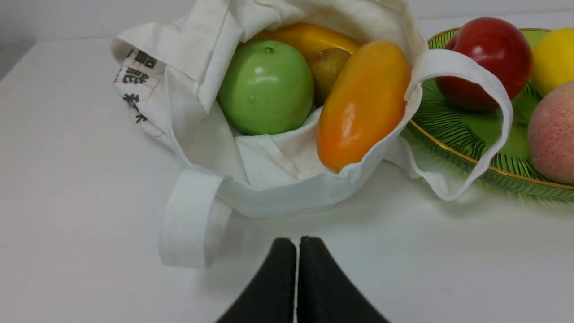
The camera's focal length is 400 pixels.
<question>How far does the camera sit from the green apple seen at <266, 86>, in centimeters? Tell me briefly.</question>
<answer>Approximately 31.0 centimetres.</answer>
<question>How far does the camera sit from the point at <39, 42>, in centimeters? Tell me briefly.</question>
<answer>Approximately 58.2 centimetres.</answer>
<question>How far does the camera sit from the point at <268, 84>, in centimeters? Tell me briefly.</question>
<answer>Approximately 31.0 centimetres.</answer>
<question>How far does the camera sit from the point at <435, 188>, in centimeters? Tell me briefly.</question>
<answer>Approximately 29.9 centimetres.</answer>
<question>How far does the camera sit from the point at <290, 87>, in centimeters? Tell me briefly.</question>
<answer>Approximately 31.7 centimetres.</answer>
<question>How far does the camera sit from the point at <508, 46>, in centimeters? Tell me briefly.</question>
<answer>Approximately 33.0 centimetres.</answer>
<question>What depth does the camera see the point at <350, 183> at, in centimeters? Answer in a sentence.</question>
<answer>It's 26.6 centimetres away.</answer>
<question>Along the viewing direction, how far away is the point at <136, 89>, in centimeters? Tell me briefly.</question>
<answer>Roughly 28.3 centimetres.</answer>
